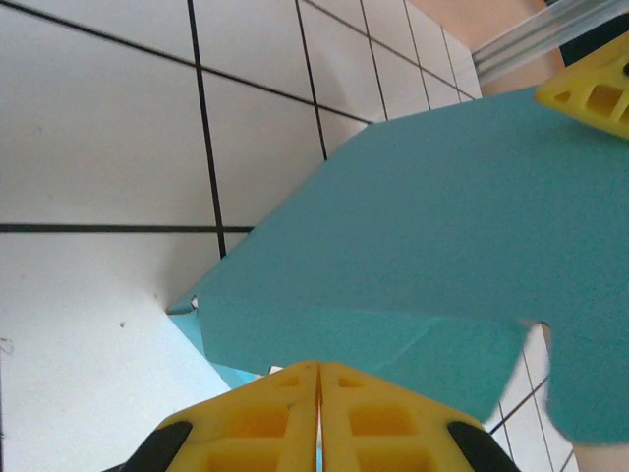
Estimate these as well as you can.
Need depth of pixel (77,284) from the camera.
0.160 metres.
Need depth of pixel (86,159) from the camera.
0.175 metres.
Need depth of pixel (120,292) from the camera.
0.171 metres.
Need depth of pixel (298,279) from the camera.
0.159 metres.
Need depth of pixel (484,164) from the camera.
0.174 metres.
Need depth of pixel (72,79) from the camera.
0.178 metres.
